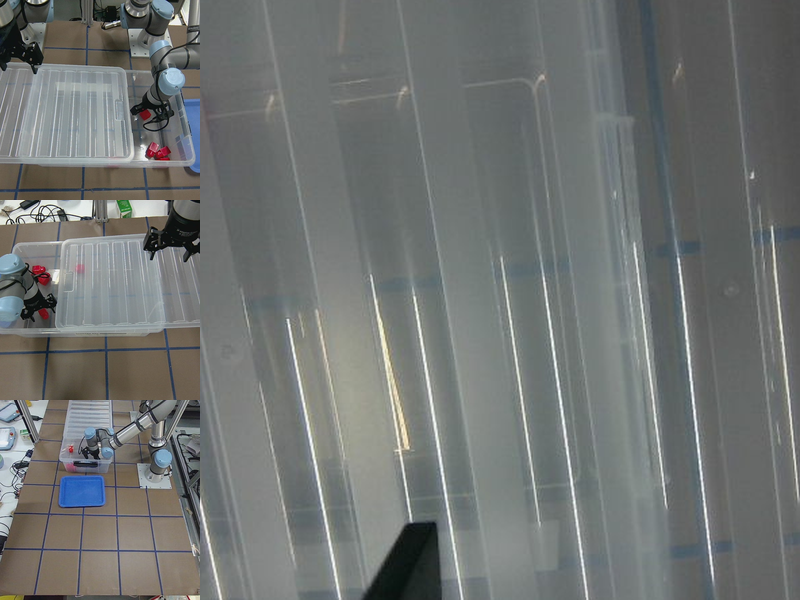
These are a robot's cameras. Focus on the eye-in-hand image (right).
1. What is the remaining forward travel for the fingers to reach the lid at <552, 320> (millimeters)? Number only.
252
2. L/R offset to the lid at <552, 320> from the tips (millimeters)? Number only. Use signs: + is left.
31
